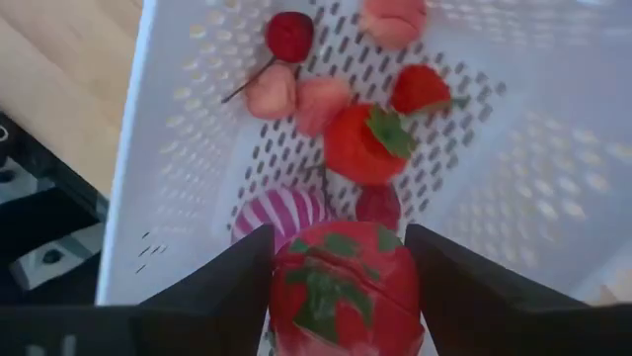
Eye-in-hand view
Figure out the distance from the fingertips to the pink-and-white striped ball at (282, 214). Answer: Estimated at 6.0 centimetres.
Is the red strawberry at (368, 140) left or right of the gripper, and by how much? Answer: It comes to 1.4 centimetres to the right.
What's the left-right, up-down, front-back correction to get the jaws on the stem at (262, 70)? Answer: You'd move 3.7 centimetres to the left, 5.1 centimetres up and 7.4 centimetres forward.
